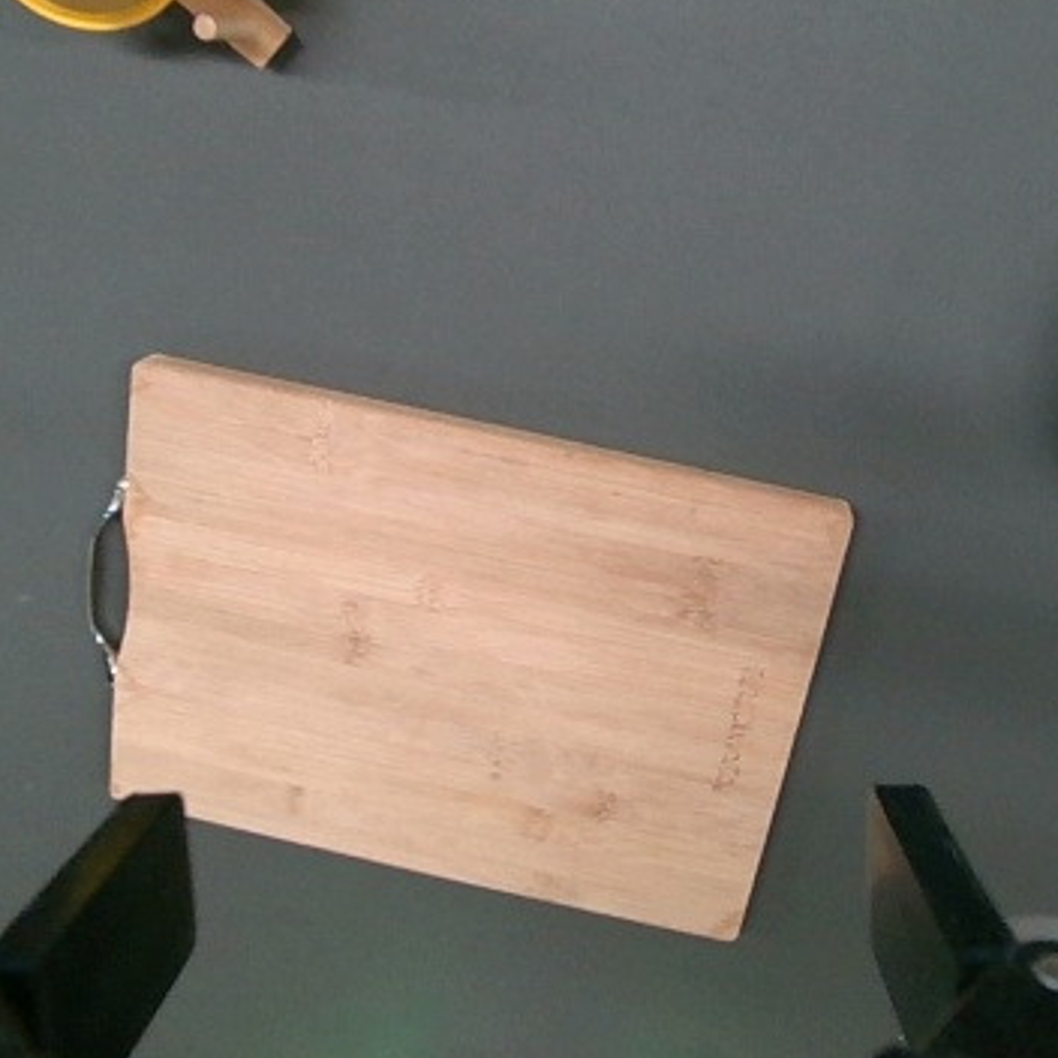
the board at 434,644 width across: 12.8 inches
